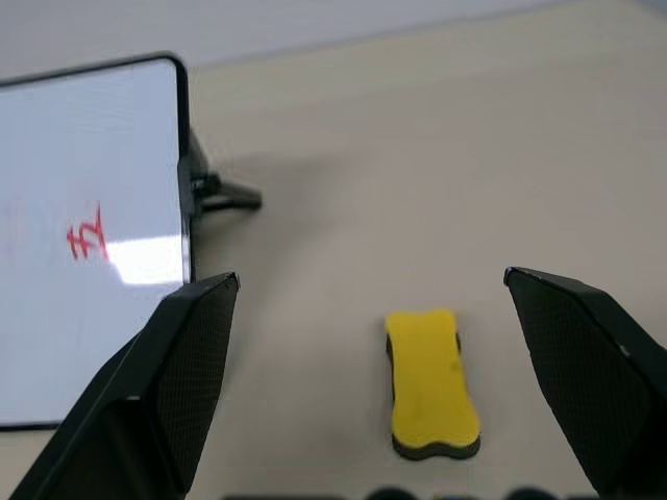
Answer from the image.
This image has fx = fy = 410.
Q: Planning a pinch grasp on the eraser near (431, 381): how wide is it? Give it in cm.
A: Probably around 3.4 cm.
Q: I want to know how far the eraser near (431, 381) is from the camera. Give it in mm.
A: Depth: 190 mm.
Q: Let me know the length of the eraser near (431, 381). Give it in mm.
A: My estimate is 67 mm.
